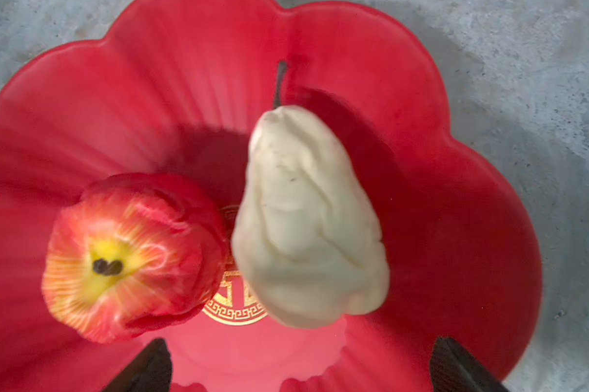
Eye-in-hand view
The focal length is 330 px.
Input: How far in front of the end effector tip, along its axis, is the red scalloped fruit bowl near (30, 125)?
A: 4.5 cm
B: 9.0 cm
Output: B
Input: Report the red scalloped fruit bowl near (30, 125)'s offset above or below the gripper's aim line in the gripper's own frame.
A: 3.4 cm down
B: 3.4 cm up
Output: B
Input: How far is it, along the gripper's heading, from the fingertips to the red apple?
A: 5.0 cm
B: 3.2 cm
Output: B
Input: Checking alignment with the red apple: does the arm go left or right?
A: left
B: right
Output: A
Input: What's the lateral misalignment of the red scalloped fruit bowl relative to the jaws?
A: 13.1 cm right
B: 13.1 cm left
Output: B
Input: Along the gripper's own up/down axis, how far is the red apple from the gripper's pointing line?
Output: 0.7 cm up
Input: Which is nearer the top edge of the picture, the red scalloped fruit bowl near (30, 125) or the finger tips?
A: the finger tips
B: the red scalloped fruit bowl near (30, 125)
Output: B
